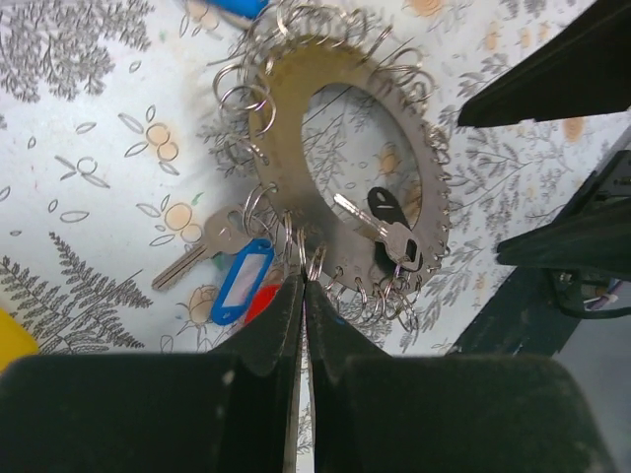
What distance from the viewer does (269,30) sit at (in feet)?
0.621

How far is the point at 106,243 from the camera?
0.527 ft

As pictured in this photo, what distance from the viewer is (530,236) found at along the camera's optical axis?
126mm

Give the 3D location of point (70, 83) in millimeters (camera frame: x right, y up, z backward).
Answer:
(-92, 61, -148)

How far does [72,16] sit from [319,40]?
10.9 cm

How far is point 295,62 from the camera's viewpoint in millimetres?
185

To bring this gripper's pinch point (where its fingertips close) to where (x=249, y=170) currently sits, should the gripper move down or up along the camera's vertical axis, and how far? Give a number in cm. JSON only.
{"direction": "up", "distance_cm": 5.2}

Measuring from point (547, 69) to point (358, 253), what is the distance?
10.1cm

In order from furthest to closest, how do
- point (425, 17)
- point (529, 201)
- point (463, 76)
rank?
point (529, 201) > point (463, 76) > point (425, 17)

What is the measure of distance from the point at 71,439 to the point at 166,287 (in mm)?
153

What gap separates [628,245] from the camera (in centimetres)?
11.7

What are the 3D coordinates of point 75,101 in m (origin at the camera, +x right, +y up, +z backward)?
(-0.091, 0.054, -0.150)

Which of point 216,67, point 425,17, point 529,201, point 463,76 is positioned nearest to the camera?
point 216,67

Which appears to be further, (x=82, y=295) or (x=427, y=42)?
(x=427, y=42)

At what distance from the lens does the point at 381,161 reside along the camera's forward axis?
0.237 m

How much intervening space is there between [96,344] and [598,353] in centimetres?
52.7

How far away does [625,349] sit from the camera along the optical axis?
1.617 feet

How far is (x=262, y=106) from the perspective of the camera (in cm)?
17.1

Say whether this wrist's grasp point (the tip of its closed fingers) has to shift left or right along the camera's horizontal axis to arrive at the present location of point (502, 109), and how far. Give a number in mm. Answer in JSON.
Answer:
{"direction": "right", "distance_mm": 80}

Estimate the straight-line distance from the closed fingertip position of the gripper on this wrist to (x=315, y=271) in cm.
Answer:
1.4

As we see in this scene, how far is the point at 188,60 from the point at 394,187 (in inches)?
5.50

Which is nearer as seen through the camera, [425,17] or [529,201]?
[425,17]

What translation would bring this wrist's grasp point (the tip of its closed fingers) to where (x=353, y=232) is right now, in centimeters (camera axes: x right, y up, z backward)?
(2.2, 2.2, -2.6)

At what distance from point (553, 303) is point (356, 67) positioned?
31.2 cm

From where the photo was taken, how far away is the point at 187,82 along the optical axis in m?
0.172

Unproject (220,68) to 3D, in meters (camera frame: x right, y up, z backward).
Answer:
(-0.041, 0.080, -0.179)

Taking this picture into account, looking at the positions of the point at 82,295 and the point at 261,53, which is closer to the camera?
the point at 82,295
